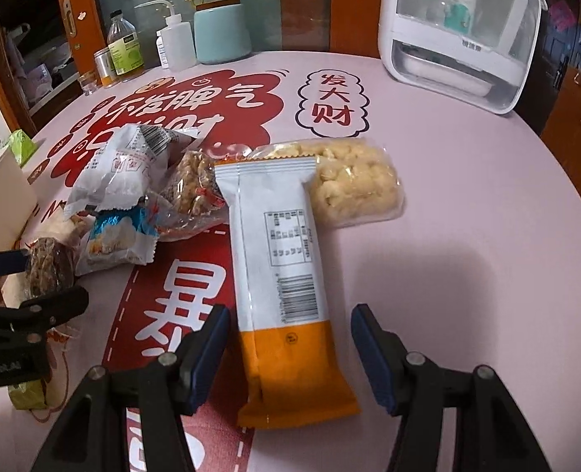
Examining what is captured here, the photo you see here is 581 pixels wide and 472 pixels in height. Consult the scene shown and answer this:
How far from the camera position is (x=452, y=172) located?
19.1 cm

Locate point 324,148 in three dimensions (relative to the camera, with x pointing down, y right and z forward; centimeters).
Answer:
(-5.8, 2.2, 16.1)

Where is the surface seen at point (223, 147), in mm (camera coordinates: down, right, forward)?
(-80, -60, 214)

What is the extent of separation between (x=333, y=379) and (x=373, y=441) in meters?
0.042

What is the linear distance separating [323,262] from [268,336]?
0.201 feet

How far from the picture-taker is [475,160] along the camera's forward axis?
20.4cm

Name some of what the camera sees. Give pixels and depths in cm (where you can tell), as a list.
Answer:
- teal canister (223, 32): 34.4 cm
- clear peanut-candy bag (194, 192)
- long white-and-orange bar (285, 289): 10.1 cm
- white appliance (456, 30)

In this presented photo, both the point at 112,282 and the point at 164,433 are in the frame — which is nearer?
the point at 164,433

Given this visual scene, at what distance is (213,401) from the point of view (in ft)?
0.327

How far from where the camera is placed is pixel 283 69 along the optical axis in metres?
0.346

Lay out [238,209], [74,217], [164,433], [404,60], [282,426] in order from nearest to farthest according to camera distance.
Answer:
[164,433], [282,426], [238,209], [74,217], [404,60]

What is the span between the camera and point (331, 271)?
140 mm

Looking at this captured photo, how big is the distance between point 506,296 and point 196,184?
216mm

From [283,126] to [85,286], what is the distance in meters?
0.220

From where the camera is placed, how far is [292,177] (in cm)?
12.2

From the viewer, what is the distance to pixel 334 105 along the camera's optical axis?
258 mm

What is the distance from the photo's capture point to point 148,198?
0.438ft

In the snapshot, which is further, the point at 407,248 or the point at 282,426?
the point at 407,248
